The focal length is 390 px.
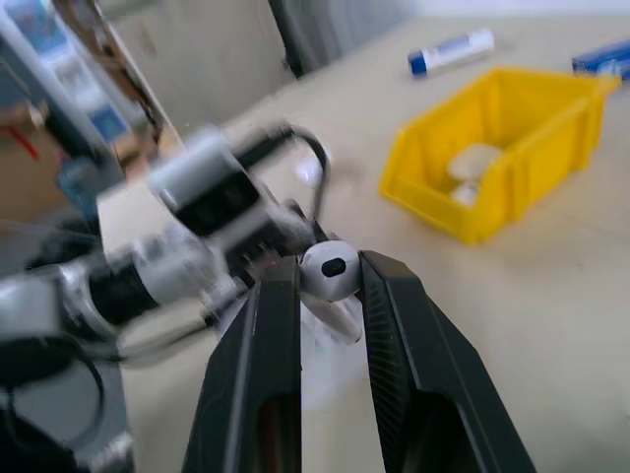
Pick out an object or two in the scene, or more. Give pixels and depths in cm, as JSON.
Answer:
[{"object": "earbud", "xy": [329, 272], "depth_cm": 9.8}]

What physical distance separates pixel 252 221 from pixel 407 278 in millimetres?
147

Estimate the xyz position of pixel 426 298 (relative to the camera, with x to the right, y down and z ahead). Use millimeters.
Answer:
(22, 12, 74)

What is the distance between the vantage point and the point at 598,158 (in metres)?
0.356

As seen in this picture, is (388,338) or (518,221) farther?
(518,221)

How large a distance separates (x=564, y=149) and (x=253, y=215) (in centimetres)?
28.1

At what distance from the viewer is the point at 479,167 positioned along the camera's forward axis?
388 millimetres

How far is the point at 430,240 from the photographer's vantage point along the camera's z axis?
362mm

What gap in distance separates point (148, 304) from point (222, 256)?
122 millimetres

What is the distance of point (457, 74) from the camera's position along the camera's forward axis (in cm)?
60.3

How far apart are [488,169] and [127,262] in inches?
11.35

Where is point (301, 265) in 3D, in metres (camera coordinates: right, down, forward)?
(-0.002, 0.008, 0.100)

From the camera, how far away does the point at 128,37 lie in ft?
3.114

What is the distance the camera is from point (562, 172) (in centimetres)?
34.4

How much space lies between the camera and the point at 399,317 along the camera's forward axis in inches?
2.70

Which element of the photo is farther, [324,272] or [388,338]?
[324,272]

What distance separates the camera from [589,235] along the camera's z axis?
0.306 m

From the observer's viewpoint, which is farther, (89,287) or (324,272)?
(89,287)
